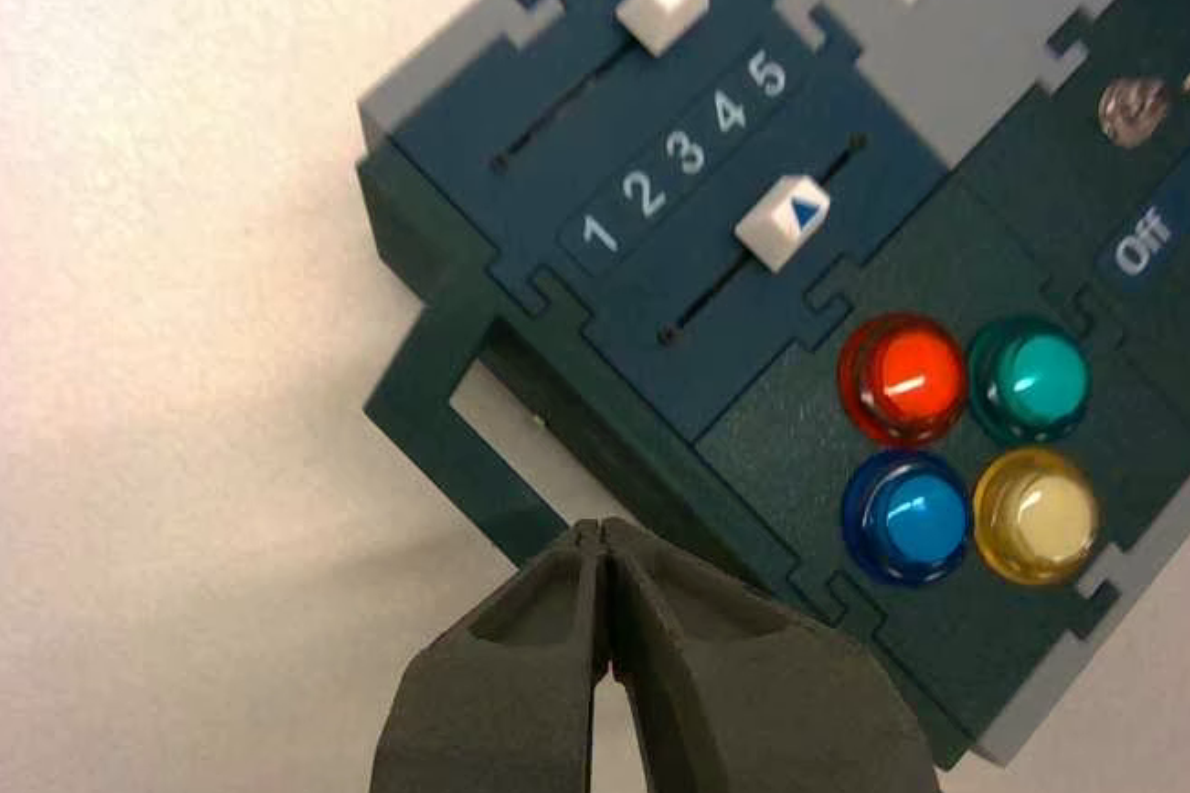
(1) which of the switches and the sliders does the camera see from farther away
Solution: the switches
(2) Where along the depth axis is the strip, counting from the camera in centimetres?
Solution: 19.1 cm
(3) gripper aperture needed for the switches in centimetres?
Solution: 1.9 cm
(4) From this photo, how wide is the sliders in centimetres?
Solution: 1.4 cm
